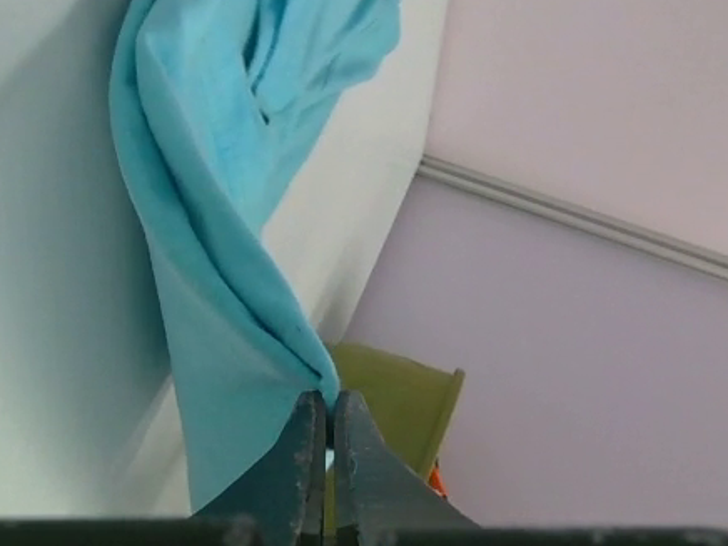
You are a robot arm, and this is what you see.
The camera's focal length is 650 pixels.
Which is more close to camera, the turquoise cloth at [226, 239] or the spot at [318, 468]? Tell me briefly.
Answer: the spot at [318, 468]
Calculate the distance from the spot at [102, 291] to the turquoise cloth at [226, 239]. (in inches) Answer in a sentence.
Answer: That's roughly 3.3 inches.
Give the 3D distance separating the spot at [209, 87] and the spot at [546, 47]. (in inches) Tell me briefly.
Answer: Roughly 25.6 inches in a straight line.
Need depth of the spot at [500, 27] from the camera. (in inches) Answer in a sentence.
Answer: It's roughly 31.9 inches from the lens.
